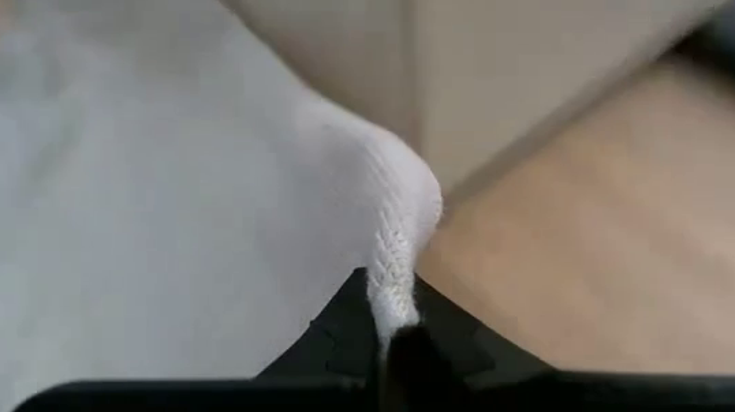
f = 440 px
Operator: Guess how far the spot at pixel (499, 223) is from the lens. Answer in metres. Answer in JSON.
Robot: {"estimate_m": 0.290}
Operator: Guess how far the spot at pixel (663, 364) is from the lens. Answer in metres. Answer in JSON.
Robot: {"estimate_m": 0.225}
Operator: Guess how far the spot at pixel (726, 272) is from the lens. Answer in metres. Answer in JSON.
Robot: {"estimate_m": 0.251}
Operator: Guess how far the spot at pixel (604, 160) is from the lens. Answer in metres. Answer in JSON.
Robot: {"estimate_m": 0.311}
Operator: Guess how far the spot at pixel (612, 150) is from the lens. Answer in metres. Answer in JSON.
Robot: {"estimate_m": 0.315}
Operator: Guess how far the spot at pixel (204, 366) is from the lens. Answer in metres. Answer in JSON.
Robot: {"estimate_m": 0.218}
